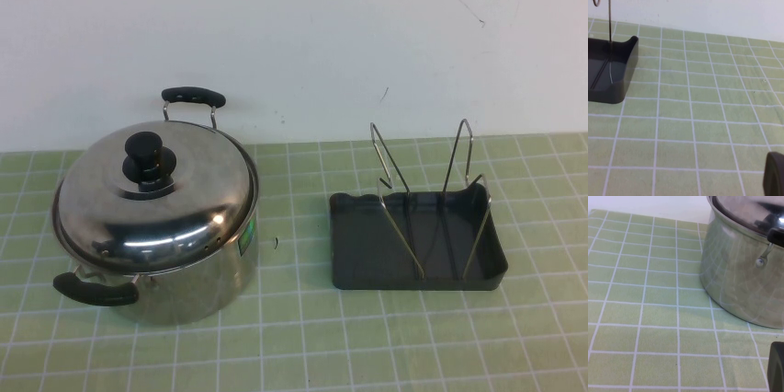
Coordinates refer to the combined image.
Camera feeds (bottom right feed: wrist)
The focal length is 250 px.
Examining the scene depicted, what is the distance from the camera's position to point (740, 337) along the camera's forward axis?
33.6cm

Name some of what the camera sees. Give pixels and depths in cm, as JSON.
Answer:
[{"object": "pot", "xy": [759, 281], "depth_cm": 30.4}]

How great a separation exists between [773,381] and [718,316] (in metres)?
0.260

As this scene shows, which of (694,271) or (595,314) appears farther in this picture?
(694,271)

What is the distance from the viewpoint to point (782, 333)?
1.161ft

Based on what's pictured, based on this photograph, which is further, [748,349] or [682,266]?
[682,266]

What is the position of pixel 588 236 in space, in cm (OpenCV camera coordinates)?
(-19.2, -11.4, 49.6)

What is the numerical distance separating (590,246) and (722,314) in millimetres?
281

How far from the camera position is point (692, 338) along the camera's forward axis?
32.4cm

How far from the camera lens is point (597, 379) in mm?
264

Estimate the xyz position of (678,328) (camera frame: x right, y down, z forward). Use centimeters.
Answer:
(-1.1, 4.7, 33.5)

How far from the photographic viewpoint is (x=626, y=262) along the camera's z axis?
44.2cm

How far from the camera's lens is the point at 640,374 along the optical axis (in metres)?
0.275

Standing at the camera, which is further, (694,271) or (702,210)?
(702,210)

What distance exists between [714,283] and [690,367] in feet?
0.443

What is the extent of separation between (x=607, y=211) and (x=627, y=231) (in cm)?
10.8

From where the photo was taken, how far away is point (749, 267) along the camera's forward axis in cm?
30.0

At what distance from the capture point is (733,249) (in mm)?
306
